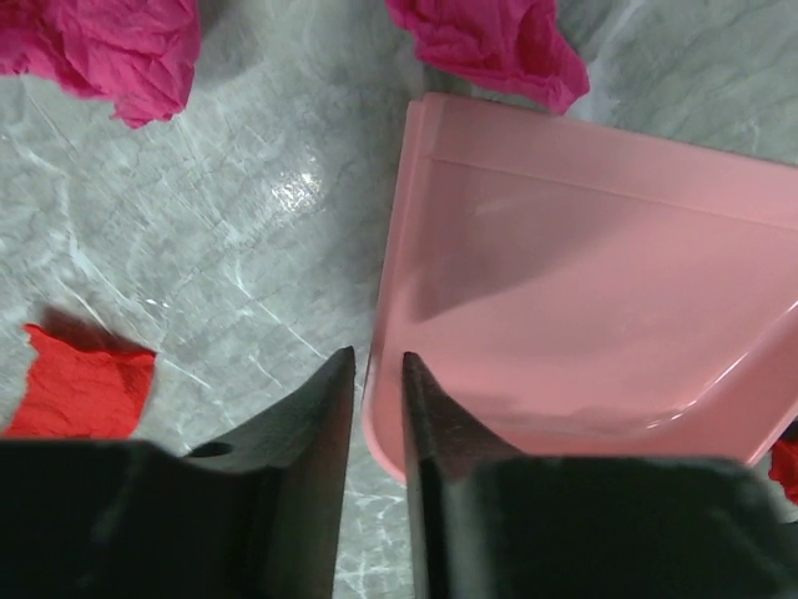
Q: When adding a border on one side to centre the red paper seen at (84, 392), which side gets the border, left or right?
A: left
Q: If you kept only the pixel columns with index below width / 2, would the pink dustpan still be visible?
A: no
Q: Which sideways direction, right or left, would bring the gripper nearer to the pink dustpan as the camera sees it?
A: right
